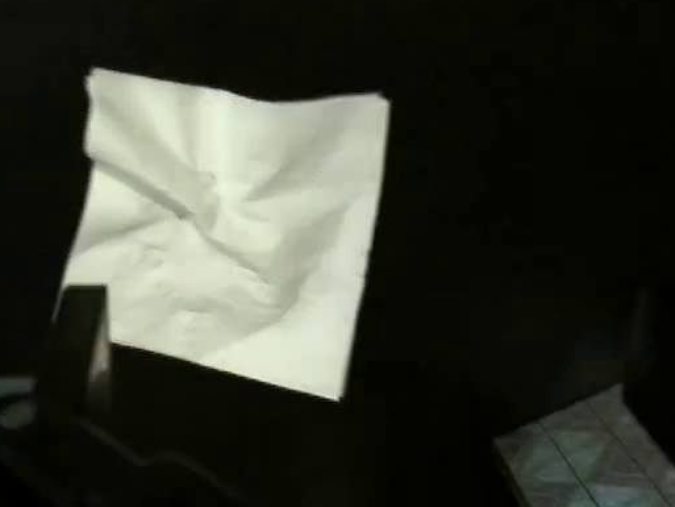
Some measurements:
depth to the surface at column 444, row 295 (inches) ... 21.8
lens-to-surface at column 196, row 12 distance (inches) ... 19.1
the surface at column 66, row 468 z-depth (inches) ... 4.0
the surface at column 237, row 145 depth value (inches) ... 19.6
